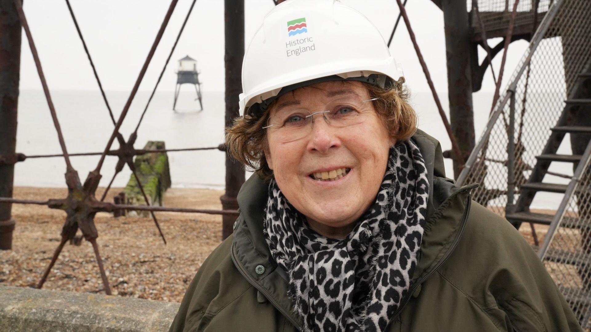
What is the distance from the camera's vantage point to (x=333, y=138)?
1883mm

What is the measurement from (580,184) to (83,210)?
4.10 meters

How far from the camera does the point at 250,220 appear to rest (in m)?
2.08

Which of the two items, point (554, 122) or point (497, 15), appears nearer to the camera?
point (554, 122)

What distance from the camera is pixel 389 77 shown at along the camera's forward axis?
2.05 meters

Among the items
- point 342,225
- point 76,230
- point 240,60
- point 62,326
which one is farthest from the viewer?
point 240,60

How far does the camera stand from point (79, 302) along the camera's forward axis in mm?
3090

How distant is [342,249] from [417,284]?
0.85 feet

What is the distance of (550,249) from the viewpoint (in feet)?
14.3

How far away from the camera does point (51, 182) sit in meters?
23.5

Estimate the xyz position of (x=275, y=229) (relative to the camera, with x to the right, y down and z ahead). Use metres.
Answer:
(-0.07, 0.22, 2.01)

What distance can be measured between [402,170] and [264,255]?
1.85 ft

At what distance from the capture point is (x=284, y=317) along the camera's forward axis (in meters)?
1.86

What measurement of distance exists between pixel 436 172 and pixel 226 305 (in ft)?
2.80

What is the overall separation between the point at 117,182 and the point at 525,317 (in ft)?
78.4

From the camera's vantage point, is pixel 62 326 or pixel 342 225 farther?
pixel 62 326

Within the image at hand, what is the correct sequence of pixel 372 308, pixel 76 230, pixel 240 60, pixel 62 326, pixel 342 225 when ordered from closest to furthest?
pixel 372 308
pixel 342 225
pixel 62 326
pixel 76 230
pixel 240 60

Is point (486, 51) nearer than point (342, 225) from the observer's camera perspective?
No

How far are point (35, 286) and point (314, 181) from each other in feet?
14.6

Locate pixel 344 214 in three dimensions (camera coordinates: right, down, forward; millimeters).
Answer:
(167, 164, 1909)

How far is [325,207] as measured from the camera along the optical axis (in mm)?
1929

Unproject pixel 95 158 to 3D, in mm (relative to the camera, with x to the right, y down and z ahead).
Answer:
(-10690, -420, 30234)

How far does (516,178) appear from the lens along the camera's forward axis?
4996mm
